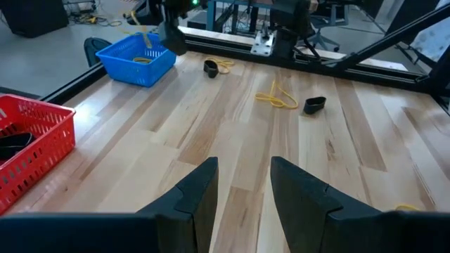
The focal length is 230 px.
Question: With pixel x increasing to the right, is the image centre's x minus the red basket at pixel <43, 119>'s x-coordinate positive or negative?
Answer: positive

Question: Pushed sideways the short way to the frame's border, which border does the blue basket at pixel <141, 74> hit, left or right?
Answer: left

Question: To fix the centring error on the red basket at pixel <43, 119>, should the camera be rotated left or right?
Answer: left

